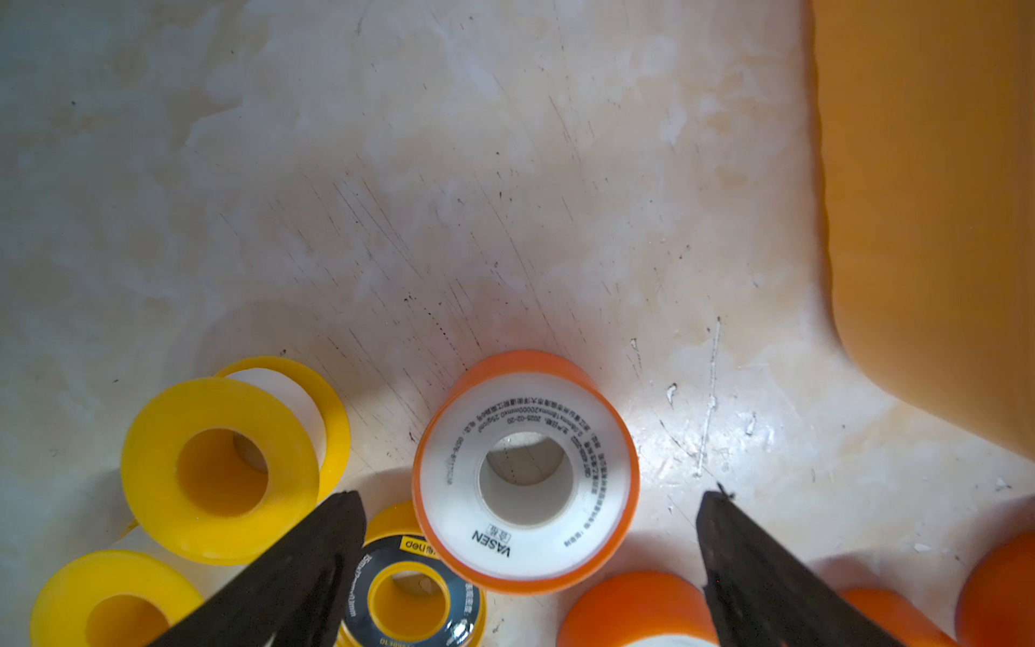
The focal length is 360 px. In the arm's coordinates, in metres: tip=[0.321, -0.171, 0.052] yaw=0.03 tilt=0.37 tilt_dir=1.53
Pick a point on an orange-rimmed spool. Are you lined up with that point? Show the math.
Orange-rimmed spool: at (523, 540)
Going straight down, the gripper lands at: (517, 444)
Error right in the image ~ 0.001 m
Error up in the image ~ -0.020 m
Image right, in the arm's axes = (cos(yaw), sin(yaw)) = (cos(0.03), sin(0.03)) = (1.000, 0.030)
Image up, in the arm's axes = (-sin(yaw), cos(yaw)) = (-0.030, 1.000)
Move = error right * image right + error up * image up = 0.001 * (1.000, 0.030) + (-0.020) * (-0.030, 1.000) = (0.002, -0.020) m
New position = tip + move = (0.321, -0.171) + (0.002, -0.020) = (0.323, -0.191) m
Length of the move = sqrt(0.002**2 + (-0.020)**2) = 0.02010 m
Lined up (within 0.02 m)? 0.02010 >= 0.02, so no
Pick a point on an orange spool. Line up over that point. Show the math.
Orange spool: at (644, 607)
Going straight down, the gripper lands at: (517, 444)
Error right in the image ~ 0.045 m
Error up in the image ~ -0.050 m
Image right, in the arm's axes = (cos(yaw), sin(yaw)) = (cos(0.03), sin(0.03)) = (1.000, 0.030)
Image up, in the arm's axes = (-sin(yaw), cos(yaw)) = (-0.030, 1.000)
Move = error right * image right + error up * image up = 0.045 * (1.000, 0.030) + (-0.050) * (-0.030, 1.000) = (0.046, -0.049) m
New position = tip + move = (0.321, -0.171) + (0.046, -0.049) = (0.367, -0.220) m
Length of the move = sqrt(0.046**2 + (-0.049)**2) = 0.067 m
Lined up already (within 0.02 m)? 0.067 >= 0.02, so no
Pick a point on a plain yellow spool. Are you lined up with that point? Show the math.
Plain yellow spool: at (213, 508)
Going straight down, the gripper lands at: (517, 444)
Error right in the image ~ -0.094 m
Error up in the image ~ -0.007 m
Image right, in the arm's axes = (cos(yaw), sin(yaw)) = (cos(0.03), sin(0.03)) = (1.000, 0.030)
Image up, in the arm's axes = (-sin(yaw), cos(yaw)) = (-0.030, 1.000)
Move = error right * image right + error up * image up = -0.094 * (1.000, 0.030) + (-0.007) * (-0.030, 1.000) = (-0.094, -0.010) m
New position = tip + move = (0.321, -0.171) + (-0.094, -0.010) = (0.227, -0.181) m
Length of the move = sqrt((-0.094)**2 + (-0.010)**2) = 0.095 m
Lined up (within 0.02 m)? 0.095 >= 0.02, so no
